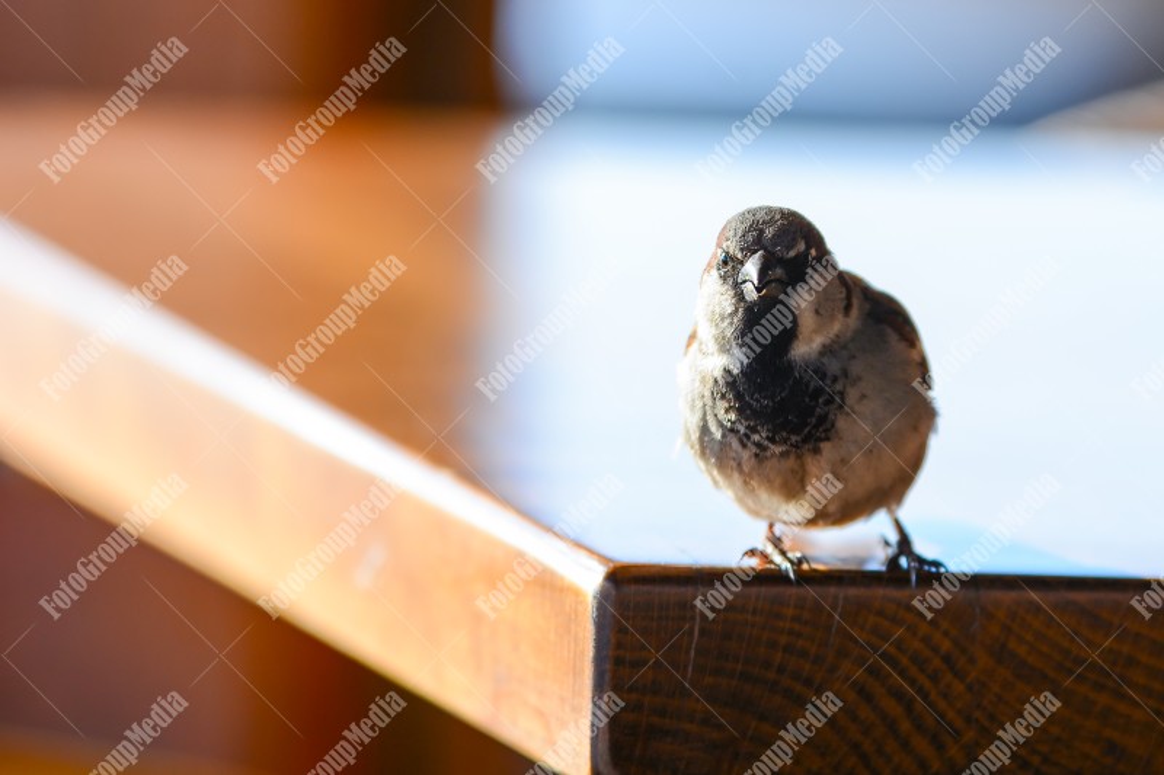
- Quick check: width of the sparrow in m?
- ~0.070 metres.
